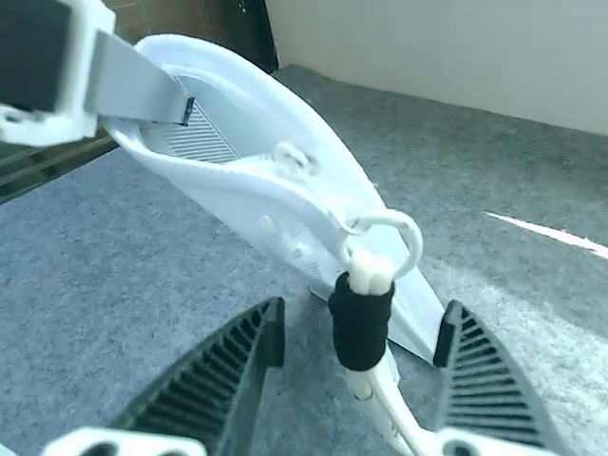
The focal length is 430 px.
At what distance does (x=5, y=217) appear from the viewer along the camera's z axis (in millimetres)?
502

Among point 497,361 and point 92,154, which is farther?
point 92,154

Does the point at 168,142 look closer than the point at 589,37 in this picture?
Yes

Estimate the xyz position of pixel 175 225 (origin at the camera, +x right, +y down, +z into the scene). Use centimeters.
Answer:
(-13.9, -0.3, 42.2)

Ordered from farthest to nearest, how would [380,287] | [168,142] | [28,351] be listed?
[28,351] > [168,142] > [380,287]

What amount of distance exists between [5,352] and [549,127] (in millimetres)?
527

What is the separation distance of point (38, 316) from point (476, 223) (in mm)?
368

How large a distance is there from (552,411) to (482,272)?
105 millimetres

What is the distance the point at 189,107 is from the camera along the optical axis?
0.176 meters

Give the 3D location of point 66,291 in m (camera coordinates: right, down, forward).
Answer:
(-0.218, 0.055, 0.376)

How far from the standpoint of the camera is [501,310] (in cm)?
27.9

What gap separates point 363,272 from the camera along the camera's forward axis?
124 mm

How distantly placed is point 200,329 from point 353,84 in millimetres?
432

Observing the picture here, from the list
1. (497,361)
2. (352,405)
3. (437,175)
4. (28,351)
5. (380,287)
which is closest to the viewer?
(497,361)

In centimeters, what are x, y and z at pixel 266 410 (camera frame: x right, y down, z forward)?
(-2.9, 10.8, 25.4)

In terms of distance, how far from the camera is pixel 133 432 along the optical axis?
0.074m

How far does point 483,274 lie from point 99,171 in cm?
47.4

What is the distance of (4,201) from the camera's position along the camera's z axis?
0.537 metres

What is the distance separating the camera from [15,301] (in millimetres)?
377

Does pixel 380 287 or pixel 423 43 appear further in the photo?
pixel 423 43

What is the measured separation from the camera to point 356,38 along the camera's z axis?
1.873 feet

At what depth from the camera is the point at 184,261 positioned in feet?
1.236

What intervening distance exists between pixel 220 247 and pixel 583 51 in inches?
14.61
